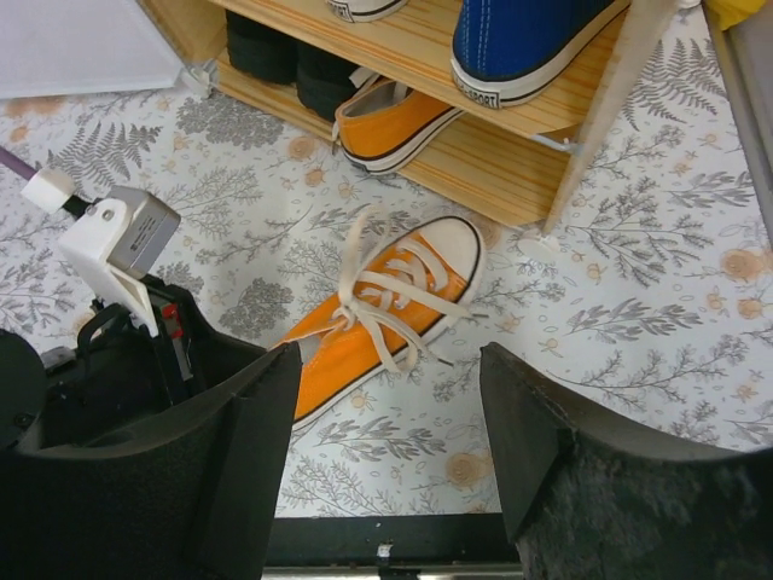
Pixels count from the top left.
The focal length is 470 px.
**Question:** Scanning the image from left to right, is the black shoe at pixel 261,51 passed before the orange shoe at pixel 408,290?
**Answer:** Yes.

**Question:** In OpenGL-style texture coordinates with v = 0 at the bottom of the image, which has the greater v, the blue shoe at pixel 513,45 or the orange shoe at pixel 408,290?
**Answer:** The blue shoe.

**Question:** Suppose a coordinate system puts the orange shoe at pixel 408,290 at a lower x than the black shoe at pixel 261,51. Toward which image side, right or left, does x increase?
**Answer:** Left.

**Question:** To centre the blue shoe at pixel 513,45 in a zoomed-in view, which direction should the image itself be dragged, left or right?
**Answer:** Left.

